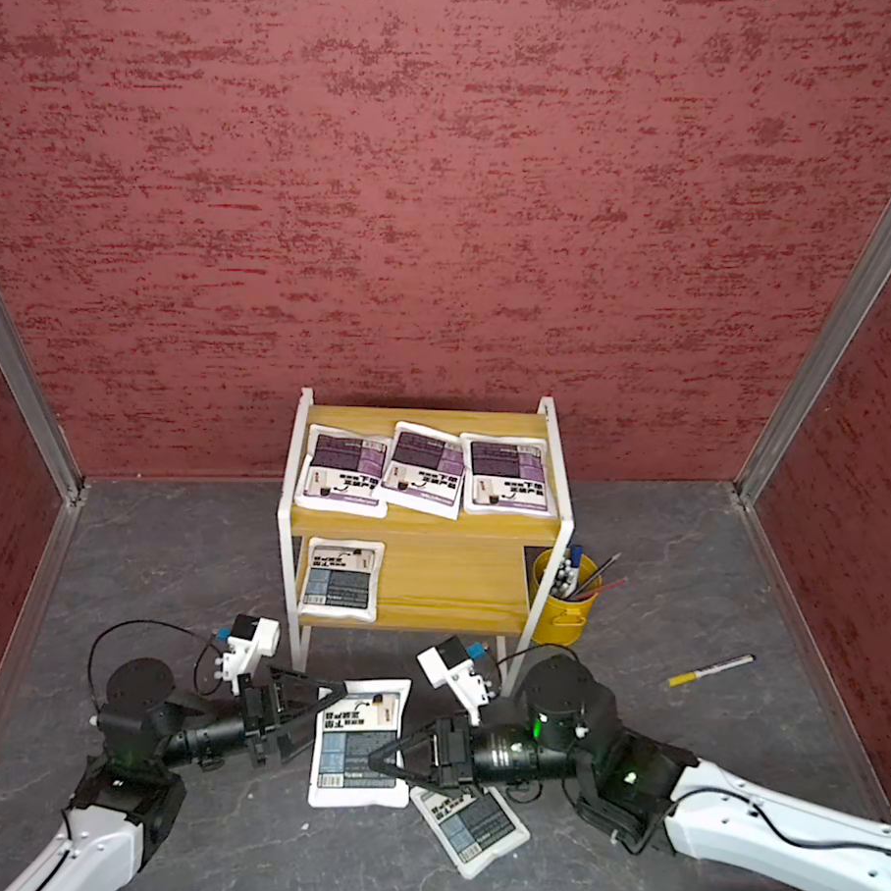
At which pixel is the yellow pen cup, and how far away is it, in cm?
(574, 579), 98.3 cm
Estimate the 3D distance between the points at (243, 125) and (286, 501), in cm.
45.9
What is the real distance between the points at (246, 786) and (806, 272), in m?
1.018
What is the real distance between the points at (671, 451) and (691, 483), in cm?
6.9
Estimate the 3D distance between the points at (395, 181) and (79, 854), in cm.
79.5
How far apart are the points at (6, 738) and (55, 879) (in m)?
0.499
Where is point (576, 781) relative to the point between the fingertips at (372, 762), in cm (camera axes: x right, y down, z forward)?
17.2, -1.1, -8.8
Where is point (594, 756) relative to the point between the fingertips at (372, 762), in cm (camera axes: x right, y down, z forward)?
18.3, -3.6, -10.1
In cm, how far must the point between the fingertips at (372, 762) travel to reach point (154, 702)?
21.4
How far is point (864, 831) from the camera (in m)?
0.483
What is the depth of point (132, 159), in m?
0.852
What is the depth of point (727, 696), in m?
0.986
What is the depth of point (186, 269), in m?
0.963
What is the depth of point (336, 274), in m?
0.965
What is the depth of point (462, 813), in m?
0.864
